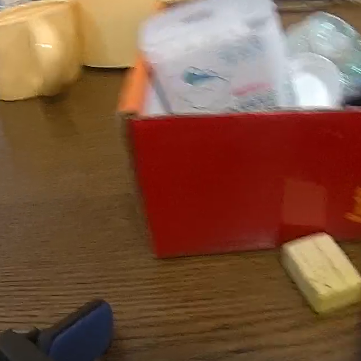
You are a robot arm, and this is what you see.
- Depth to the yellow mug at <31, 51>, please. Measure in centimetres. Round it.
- Close to 31 cm.
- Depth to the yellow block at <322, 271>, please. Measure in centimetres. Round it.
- Close to 16 cm.
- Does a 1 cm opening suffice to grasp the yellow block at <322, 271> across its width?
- Nope
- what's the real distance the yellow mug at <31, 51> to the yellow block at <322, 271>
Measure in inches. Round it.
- That's roughly 12 in.
